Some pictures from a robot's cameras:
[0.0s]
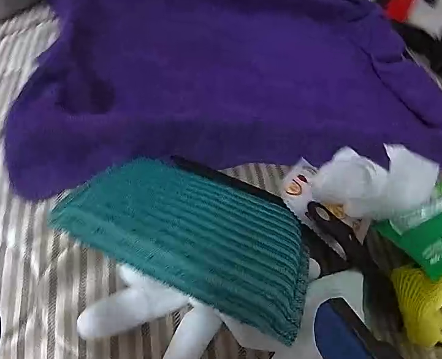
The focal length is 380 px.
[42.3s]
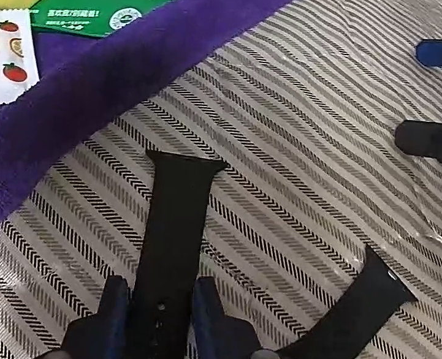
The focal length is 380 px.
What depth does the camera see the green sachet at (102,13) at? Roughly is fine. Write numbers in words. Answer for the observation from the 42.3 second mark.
One hundred seventy-two millimetres.
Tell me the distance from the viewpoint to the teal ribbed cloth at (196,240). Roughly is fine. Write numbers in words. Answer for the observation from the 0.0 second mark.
One hundred fifty-seven millimetres.
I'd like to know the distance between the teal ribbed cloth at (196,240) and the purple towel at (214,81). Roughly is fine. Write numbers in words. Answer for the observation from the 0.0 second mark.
One hundred seventy-one millimetres.
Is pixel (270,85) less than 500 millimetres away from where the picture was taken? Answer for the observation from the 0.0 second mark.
Yes.
